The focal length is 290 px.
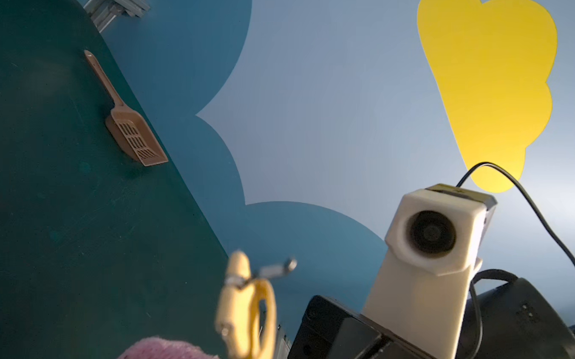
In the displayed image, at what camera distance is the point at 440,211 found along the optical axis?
0.462ft

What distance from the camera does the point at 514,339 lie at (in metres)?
0.19

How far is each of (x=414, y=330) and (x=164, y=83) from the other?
2.063 ft

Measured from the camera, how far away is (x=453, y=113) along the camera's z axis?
57.5 centimetres

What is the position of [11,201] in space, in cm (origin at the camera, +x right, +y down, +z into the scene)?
(-27.4, 1.9, 25.4)

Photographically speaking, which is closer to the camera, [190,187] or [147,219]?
[147,219]

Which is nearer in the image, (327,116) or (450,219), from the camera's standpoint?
(450,219)

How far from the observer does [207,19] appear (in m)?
0.59

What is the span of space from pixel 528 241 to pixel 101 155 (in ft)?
2.54

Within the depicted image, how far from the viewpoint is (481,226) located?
0.14m

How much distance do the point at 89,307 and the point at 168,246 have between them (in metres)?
0.17

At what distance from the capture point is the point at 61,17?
1.591ft

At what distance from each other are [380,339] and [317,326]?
0.04 m

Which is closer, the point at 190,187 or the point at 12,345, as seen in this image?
the point at 12,345

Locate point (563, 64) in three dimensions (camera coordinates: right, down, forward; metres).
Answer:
(0.435, -0.164, 0.549)

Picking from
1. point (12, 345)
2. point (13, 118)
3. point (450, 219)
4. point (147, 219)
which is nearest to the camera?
point (450, 219)

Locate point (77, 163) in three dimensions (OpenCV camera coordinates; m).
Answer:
(-0.277, -0.020, 0.355)

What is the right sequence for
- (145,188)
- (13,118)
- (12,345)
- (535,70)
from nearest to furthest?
(12,345) < (13,118) < (145,188) < (535,70)

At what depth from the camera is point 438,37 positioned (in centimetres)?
56.1

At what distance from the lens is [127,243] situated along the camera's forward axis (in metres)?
0.36

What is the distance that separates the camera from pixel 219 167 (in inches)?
24.97

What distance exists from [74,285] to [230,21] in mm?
512
